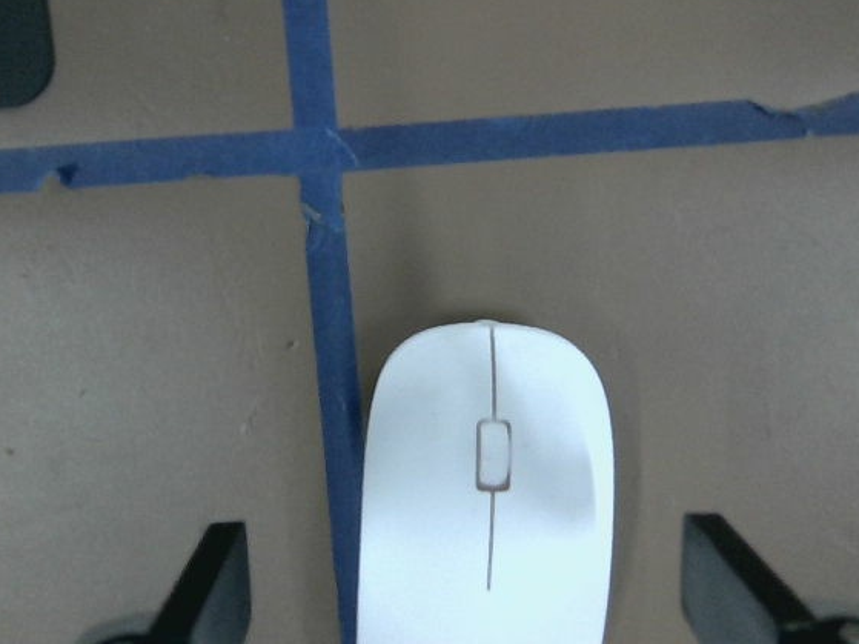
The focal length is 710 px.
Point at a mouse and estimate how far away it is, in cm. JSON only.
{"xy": [487, 514], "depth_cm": 16.7}
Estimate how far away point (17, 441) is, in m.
0.18
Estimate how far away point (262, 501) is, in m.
0.18
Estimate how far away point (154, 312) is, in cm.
17.2
